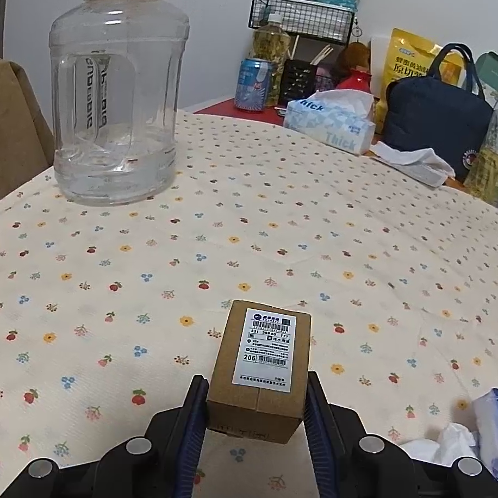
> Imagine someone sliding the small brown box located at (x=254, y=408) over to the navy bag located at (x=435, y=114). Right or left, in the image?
Right
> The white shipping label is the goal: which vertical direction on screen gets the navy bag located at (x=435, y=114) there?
Down
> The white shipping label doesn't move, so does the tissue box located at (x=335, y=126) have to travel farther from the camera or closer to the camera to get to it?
Closer
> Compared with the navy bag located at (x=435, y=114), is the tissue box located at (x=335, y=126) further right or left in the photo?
Left
